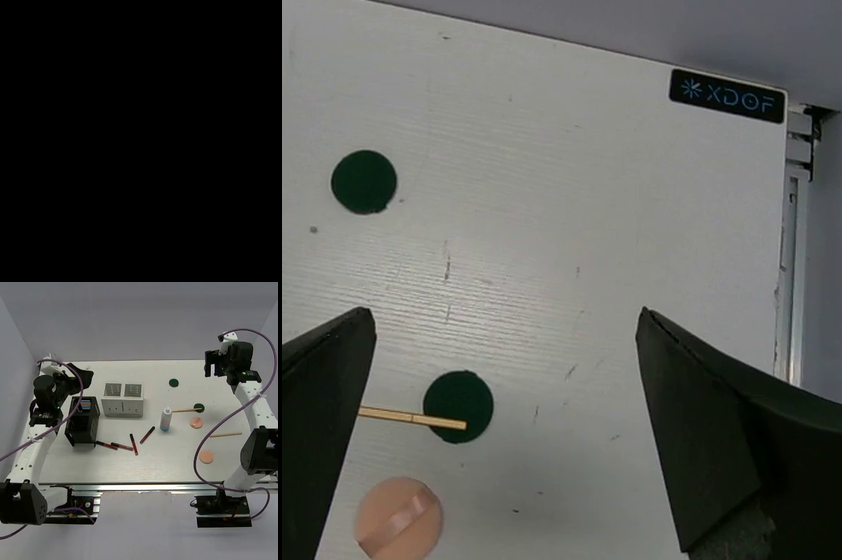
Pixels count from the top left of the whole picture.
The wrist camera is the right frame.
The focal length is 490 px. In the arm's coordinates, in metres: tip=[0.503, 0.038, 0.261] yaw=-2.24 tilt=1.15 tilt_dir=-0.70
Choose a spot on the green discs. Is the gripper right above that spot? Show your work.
Green discs: pixel (363, 183)
Spot straight below the gripper: (491, 368)
Error right in the image ≈ -0.110 m
Error up in the image ≈ 0.147 m
Image right, in the arm's axes = (cos(yaw), sin(yaw)) = (cos(-2.24), sin(-2.24)) = (-0.620, -0.784)
Image up, in the arm's axes = (-sin(yaw), cos(yaw)) = (0.784, -0.620)
Move = error right × image right + error up × image up = -0.110 × (-0.620, -0.784) + 0.147 × (0.784, -0.620) = (0.183, -0.005) m
New position = tip + move = (0.503, 0.038) + (0.183, -0.005) = (0.686, 0.033) m
Distance to move = √(0.183² + (-0.005)²) = 0.183 m
Lined up (within 0.02 m)? 0.183 ≥ 0.02, so no
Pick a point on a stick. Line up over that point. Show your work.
Stick: pixel (410, 418)
Spot straight below the gripper: (491, 368)
Error right in the image ≈ -0.059 m
Error up in the image ≈ -0.039 m
Image right, in the arm's axes = (cos(yaw), sin(yaw)) = (cos(-2.24), sin(-2.24)) = (-0.620, -0.784)
Image up, in the arm's axes = (-sin(yaw), cos(yaw)) = (0.784, -0.620)
Move = error right × image right + error up × image up = -0.059 × (-0.620, -0.784) + (-0.039) × (0.784, -0.620) = (0.006, 0.070) m
New position = tip + move = (0.503, 0.038) + (0.006, 0.070) = (0.509, 0.108) m
Distance to move = √(0.006² + 0.070²) = 0.070 m
Lined up before the move (within 0.02 m)? 0.070 ≥ 0.02, so no
